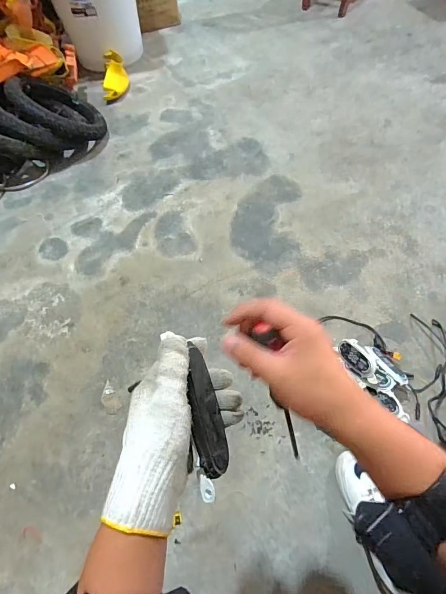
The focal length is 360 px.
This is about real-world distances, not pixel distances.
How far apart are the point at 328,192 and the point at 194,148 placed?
54.7 cm

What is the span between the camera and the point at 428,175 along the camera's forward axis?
126.8 cm

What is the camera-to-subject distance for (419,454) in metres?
0.278

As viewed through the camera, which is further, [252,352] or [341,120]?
[341,120]

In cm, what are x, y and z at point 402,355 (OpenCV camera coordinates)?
(47.0, 15.3, 93.7)

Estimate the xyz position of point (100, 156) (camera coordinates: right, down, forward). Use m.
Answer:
(-0.489, -0.560, 1.425)

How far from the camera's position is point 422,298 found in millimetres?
1017

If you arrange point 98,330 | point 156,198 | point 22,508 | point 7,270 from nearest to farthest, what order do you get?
point 22,508, point 98,330, point 7,270, point 156,198

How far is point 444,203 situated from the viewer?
120.7cm

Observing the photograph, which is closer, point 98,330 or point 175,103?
point 98,330

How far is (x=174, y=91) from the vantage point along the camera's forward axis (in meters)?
1.645

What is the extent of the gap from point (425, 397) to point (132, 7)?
78.01 inches

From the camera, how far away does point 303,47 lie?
1809 millimetres

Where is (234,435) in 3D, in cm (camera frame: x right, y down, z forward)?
(2.8, 33.1, 85.4)

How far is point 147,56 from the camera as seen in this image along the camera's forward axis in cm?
179.0

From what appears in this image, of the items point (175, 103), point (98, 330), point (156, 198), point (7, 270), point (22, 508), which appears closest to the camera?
point (22, 508)

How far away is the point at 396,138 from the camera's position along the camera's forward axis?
136.2cm

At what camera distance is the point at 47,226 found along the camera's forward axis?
124.0cm

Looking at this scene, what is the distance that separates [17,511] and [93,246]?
0.751 m

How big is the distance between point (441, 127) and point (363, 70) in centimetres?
53.9

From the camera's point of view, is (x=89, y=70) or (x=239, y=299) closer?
(x=239, y=299)

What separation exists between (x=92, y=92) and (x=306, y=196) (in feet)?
3.647

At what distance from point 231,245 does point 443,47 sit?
5.091 feet
